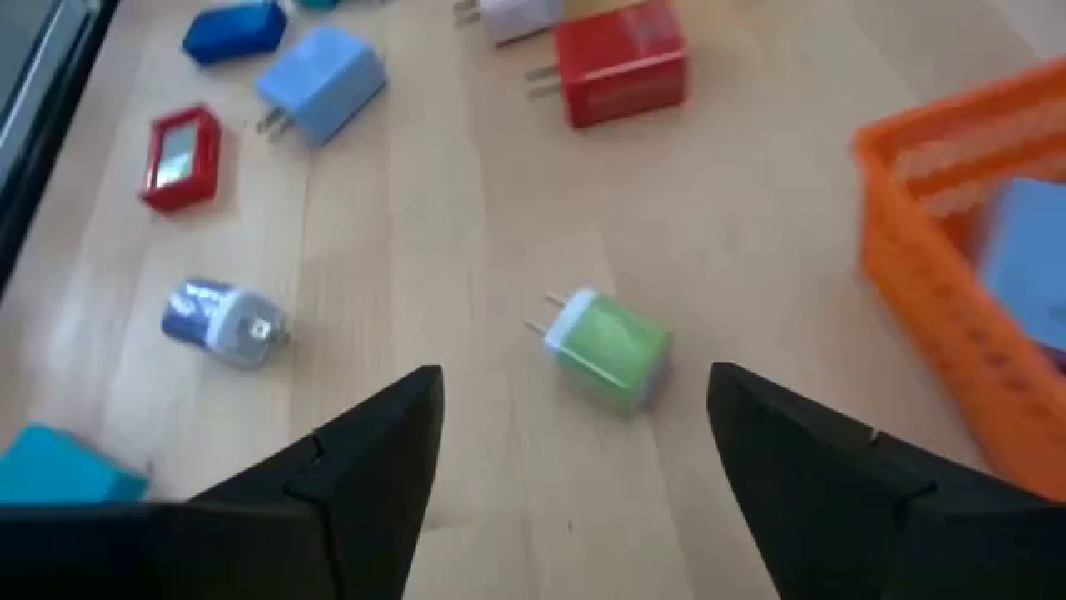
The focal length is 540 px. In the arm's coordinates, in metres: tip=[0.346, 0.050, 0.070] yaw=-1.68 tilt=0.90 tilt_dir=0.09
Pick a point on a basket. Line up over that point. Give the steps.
Basket: at (938, 157)
Where the gripper would land: (623, 472)
Error right in the image ≈ 0.106 m
Error up in the image ≈ 0.081 m
Image right, in the arm's axes = (cos(yaw), sin(yaw)) = (cos(-1.68), sin(-1.68)) = (-0.109, -0.994)
Image up, in the arm's axes = (-sin(yaw), cos(yaw)) = (0.994, -0.109)
Move = error right × image right + error up × image up = 0.106 × (-0.109, -0.994) + 0.081 × (0.994, -0.109) = (0.069, -0.114) m
Goal = tip + move = (0.346, 0.050) + (0.069, -0.114) = (0.415, -0.064) m
Distance to move = √(0.069² + (-0.114)²) = 0.133 m
Lined up already (within 0.02 m)? 0.133 ≥ 0.02, so no
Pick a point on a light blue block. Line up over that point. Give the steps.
Light blue block: at (323, 80)
Where the gripper would land: (623, 472)
Error right in the image ≈ -0.134 m
Error up in the image ≈ 0.194 m
Image right, in the arm's axes = (cos(yaw), sin(yaw)) = (cos(-1.68), sin(-1.68)) = (-0.109, -0.994)
Image up, in the arm's axes = (-sin(yaw), cos(yaw)) = (0.994, -0.109)
Move = error right × image right + error up × image up = -0.134 × (-0.109, -0.994) + 0.194 × (0.994, -0.109) = (0.207, 0.112) m
Goal = tip + move = (0.346, 0.050) + (0.207, 0.112) = (0.553, 0.162) m
Distance to move = √(0.207² + 0.112²) = 0.235 m
Lined up already (within 0.02 m)? 0.235 ≥ 0.02, so no
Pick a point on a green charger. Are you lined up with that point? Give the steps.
Green charger: at (608, 344)
Where the gripper would land: (623, 472)
Error right in the image ≈ 0.000 m
Error up in the image ≈ 0.035 m
Image right, in the arm's axes = (cos(yaw), sin(yaw)) = (cos(-1.68), sin(-1.68)) = (-0.109, -0.994)
Image up, in the arm's axes = (-sin(yaw), cos(yaw)) = (0.994, -0.109)
Move = error right × image right + error up × image up = 0.000 × (-0.109, -0.994) + 0.035 × (0.994, -0.109) = (0.035, -0.004) m
Goal = tip + move = (0.346, 0.050) + (0.035, -0.004) = (0.381, 0.046) m
Distance to move = √(0.035² + (-0.004)²) = 0.035 m
Lined up (within 0.02 m)? 0.035 ≥ 0.02, so no
